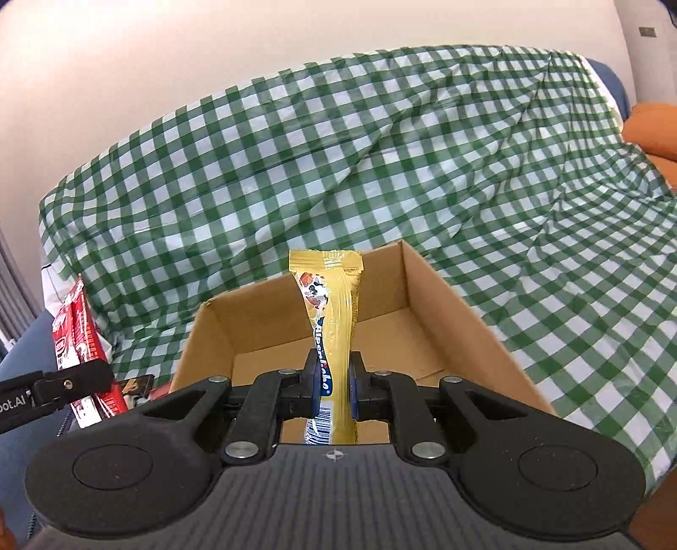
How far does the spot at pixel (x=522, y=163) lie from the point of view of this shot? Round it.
63 centimetres

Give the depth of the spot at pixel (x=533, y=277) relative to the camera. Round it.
45 centimetres

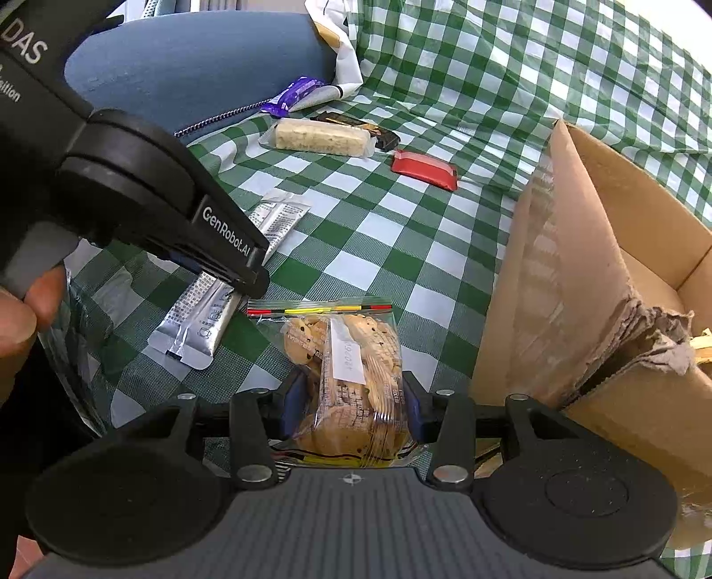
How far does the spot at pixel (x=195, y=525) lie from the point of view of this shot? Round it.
4 centimetres

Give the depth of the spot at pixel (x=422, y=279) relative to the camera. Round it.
25 centimetres

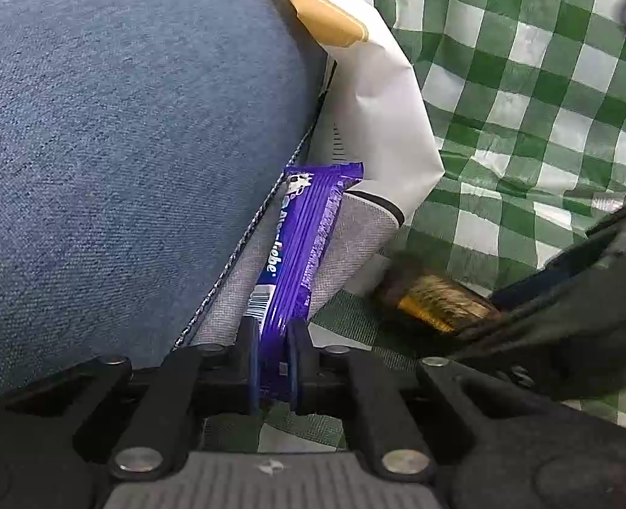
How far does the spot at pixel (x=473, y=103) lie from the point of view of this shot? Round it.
36 centimetres

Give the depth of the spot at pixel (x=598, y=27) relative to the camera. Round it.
28 centimetres

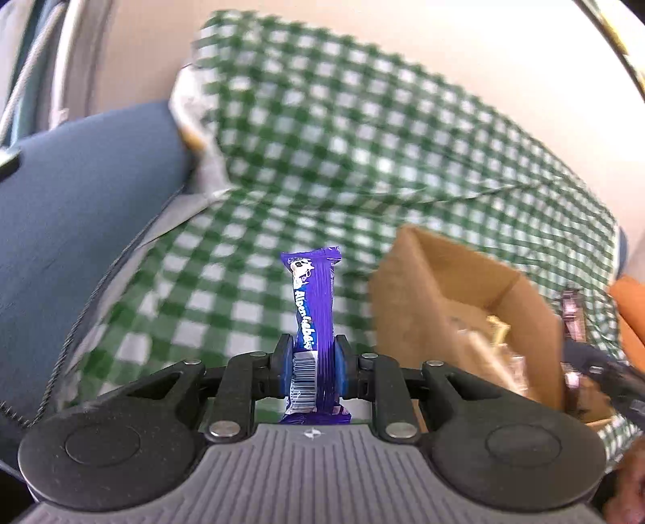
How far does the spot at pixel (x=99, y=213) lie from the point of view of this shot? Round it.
23 centimetres

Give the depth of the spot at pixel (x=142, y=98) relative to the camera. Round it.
66 centimetres

